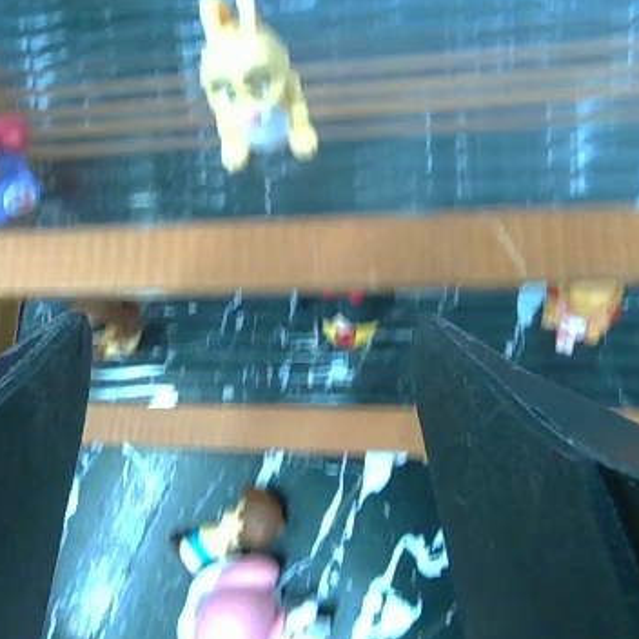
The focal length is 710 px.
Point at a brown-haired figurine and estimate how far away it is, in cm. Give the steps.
Location: (253, 523)
Edges: (185, 563), (279, 501)
Size in pixels = √((279 − 185)² + (563 − 501)²) = 113 px
Real size ≈ 5.0 cm
Distance from the camera = focal length × real size ÷ size in pixels = 710 × 5.0 ÷ 113 = 31.4 cm
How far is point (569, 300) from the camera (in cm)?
28.1
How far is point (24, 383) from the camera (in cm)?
10.6
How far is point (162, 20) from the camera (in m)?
0.259
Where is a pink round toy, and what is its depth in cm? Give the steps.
Location: (236, 619)
Edges: (184, 609), (316, 609)
Size in pixels = 316 − 184 = 132 px
Real size ≈ 5.7 cm
Distance from the camera = focal length × real size ÷ size in pixels = 710 × 5.7 ÷ 132 = 30.7 cm
